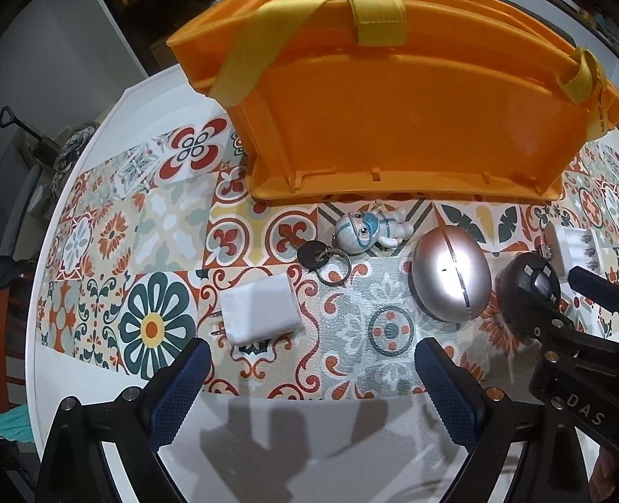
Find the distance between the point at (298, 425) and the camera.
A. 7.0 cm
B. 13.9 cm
B.
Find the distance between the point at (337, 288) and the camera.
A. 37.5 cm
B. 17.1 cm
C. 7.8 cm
B.
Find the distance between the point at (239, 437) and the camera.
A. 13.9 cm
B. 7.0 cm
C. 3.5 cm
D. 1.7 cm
A.
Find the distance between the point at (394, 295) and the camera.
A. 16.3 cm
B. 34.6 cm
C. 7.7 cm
A.
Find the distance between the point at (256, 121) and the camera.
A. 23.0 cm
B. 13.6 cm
B.
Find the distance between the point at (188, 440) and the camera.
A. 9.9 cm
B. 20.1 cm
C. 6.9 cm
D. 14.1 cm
D.
